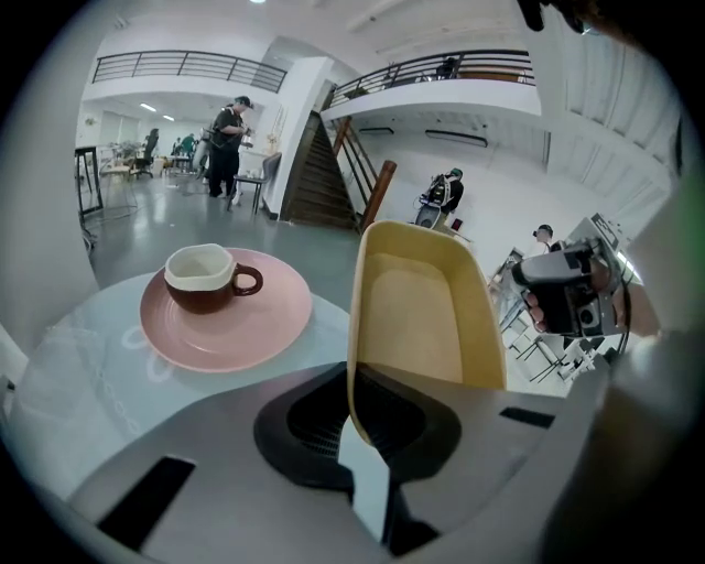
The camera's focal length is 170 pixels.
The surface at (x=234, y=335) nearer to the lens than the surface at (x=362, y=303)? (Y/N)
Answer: N.
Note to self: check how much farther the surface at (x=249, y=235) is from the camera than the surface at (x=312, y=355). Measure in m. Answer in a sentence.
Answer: The extra depth of the surface at (x=249, y=235) over the surface at (x=312, y=355) is 1.2 metres.
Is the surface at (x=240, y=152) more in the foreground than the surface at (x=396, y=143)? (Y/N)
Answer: Y.
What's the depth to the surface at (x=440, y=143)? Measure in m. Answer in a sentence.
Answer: The distance from the camera to the surface at (x=440, y=143) comes out to 2.4 metres.
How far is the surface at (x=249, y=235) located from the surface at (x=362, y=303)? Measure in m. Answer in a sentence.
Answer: The vector from the surface at (x=249, y=235) to the surface at (x=362, y=303) has a length of 1.7 metres.
